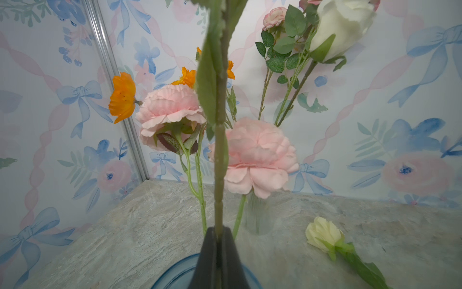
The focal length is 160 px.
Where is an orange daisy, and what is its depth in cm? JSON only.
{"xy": [122, 97], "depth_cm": 19.2}
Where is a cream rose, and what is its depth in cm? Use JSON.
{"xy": [345, 16], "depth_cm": 15.2}
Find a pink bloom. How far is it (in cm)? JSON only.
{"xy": [262, 163], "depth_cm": 11.7}
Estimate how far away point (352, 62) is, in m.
0.41
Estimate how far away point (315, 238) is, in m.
0.37
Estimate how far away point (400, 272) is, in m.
0.31
